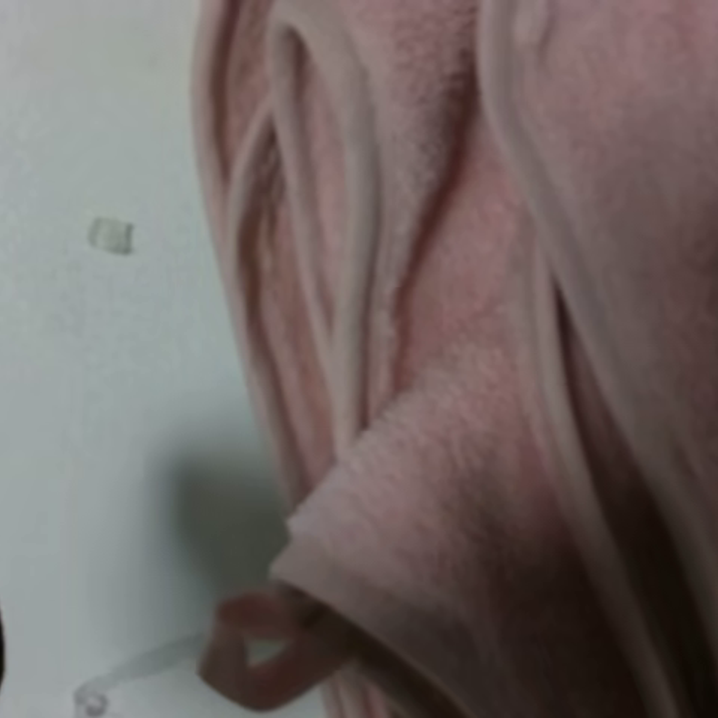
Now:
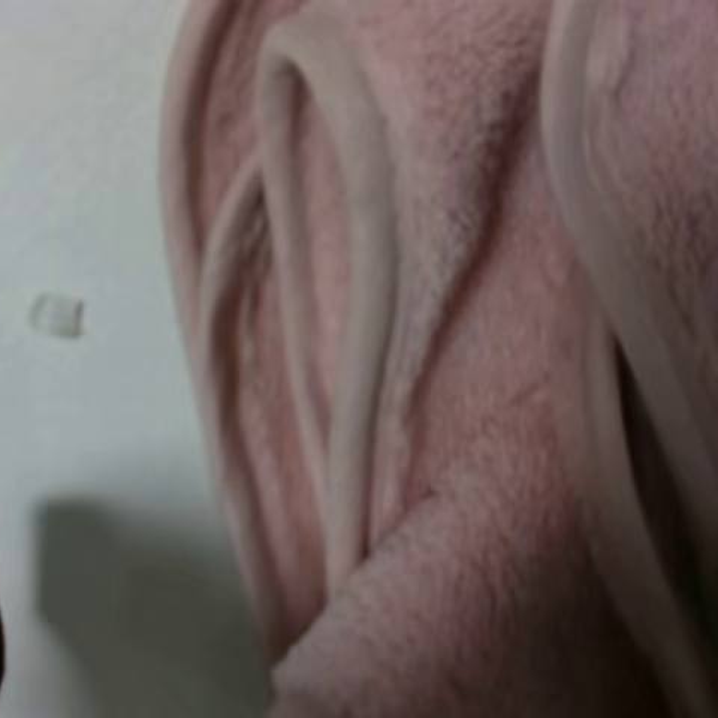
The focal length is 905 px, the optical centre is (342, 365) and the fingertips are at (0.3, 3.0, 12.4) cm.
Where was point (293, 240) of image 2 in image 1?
[301, 171]
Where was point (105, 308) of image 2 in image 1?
[151, 232]
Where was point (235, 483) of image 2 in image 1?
[260, 371]
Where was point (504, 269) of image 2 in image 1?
[470, 193]
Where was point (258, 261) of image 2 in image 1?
[273, 188]
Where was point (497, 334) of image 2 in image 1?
[466, 246]
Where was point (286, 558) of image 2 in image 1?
[304, 433]
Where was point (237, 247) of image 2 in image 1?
[256, 176]
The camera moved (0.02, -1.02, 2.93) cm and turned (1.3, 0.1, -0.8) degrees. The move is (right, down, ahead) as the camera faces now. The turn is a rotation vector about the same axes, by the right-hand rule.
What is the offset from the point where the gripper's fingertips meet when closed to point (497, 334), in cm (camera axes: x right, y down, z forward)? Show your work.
Match in image 1: (466, 246)
Lens distortion: small
With the camera's turn undone = (466, 246) rotated by (-1.3, -0.1, 0.8) degrees = (466, 269)
Disparity in y = 269 − 334 = -65 px
Pixels from centre = 269 − 365 = -96 px
Depth = (focal length × move down − pixels from centre × move ahead) ÷ disparity = (905 × (-1.02) − (-96) × 2.93) ÷ (-65) = (-923.1 − (-281.28)) ÷ (-65) = -641.82 ÷ (-65) = 9.9 cm
Right of the camera = (x − centre x) × depth ÷ focal length = (497 − 342) × 9.9 ÷ 905 = 1.7 cm
Down from the camera = (y − centre y) × depth ÷ focal length = (334 − 365) × 9.9 ÷ 905 = -0.3 cm
From the fingertips = (right, down, depth) − fingertips = (1.7, -0.3, 9.9) − (0.3, 3.0, 12.4) = (1.4, -3.3, -2.5) cm
If I closed now, would that point be between the fingertips? no
